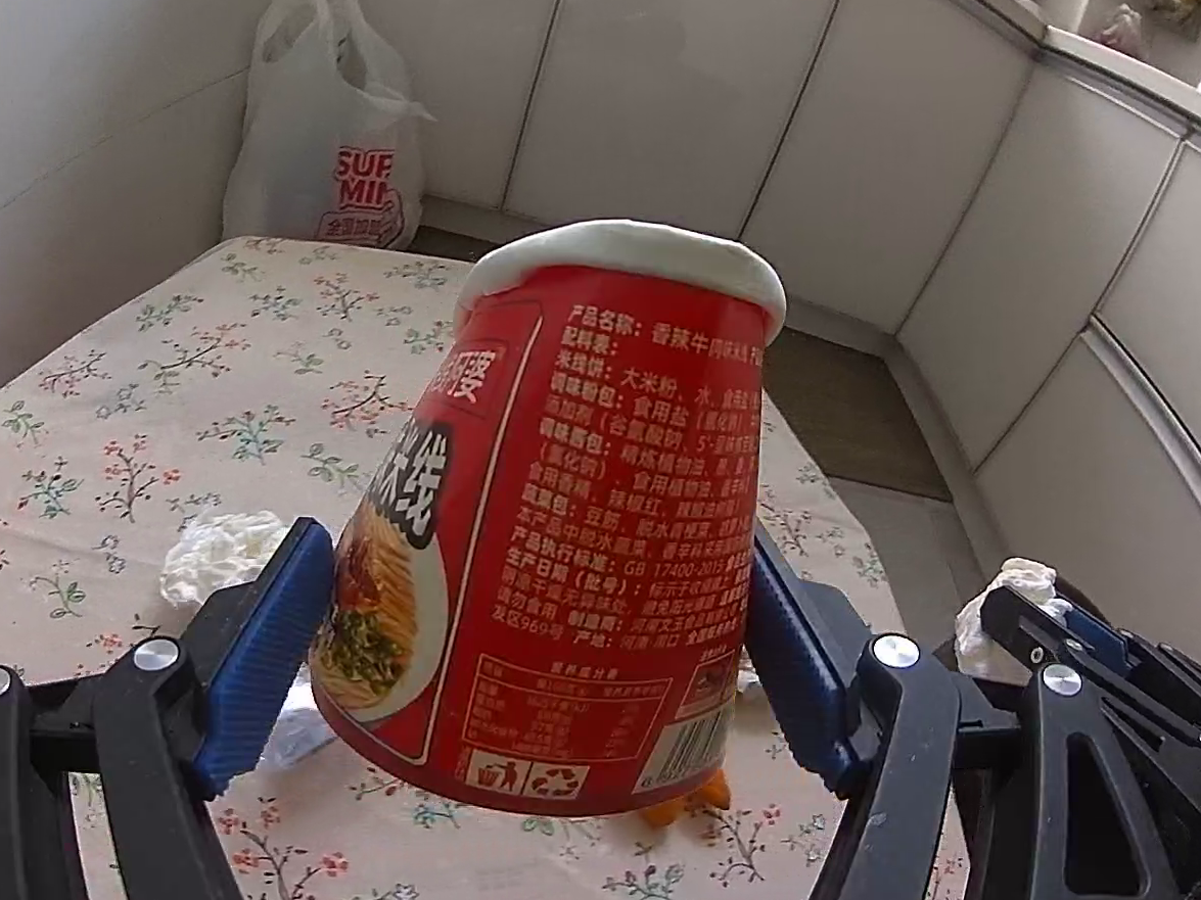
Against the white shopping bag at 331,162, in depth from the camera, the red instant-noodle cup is closer.
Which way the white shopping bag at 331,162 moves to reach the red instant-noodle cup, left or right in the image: right.
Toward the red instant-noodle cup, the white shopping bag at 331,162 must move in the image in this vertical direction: down.
